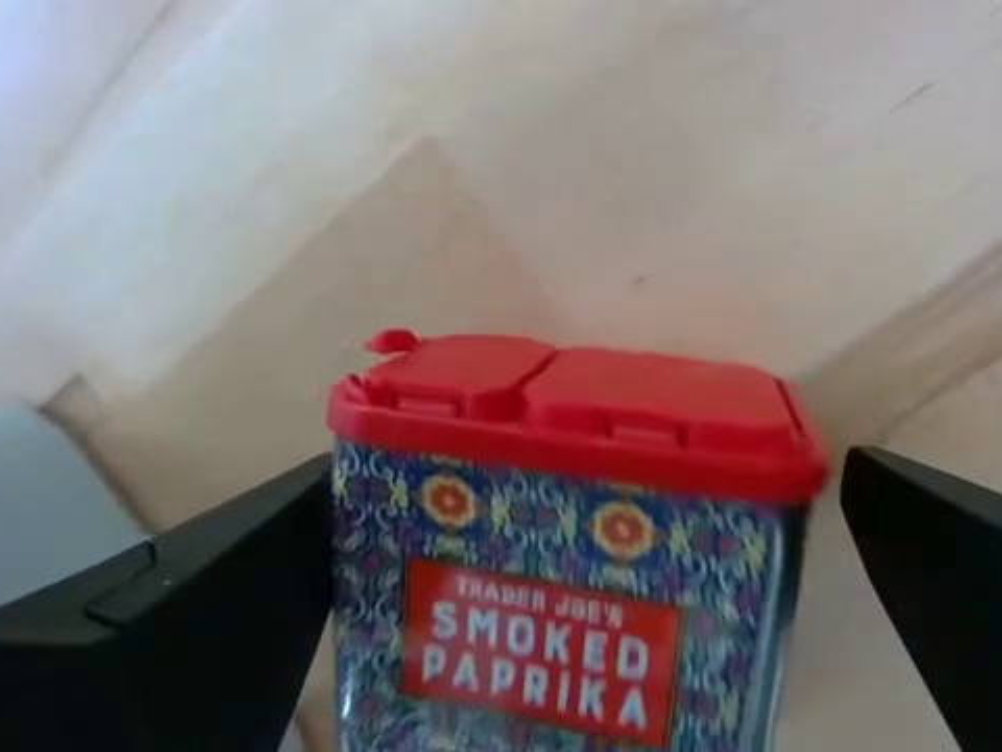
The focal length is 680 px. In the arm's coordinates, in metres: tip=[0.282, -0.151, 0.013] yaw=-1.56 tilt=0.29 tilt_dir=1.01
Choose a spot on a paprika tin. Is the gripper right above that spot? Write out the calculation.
Paprika tin: pixel (577, 546)
Going straight down, the gripper lands at: (617, 487)
Offset right in the picture: about -0.001 m
Offset up in the picture: about 0.002 m
Picture right, in the arm's axes = (cos(yaw), sin(yaw)) = (cos(-1.56), sin(-1.56)) = (0.011, -1.000)
Picture up, in the arm's axes = (-sin(yaw), cos(yaw)) = (1.000, 0.011)
Move = offset right * picture right + offset up * picture up = -0.001 * (0.011, -1.000) + 0.002 * (1.000, 0.011) = (0.002, 0.001) m
Target = tip + move = (0.282, -0.151) + (0.002, 0.001) = (0.284, -0.150) m
Distance to move = sqrt(0.002^2 + 0.001^2) = 0.002 m
Lined up (within 0.02 m)? 0.002 < 0.02, so yes
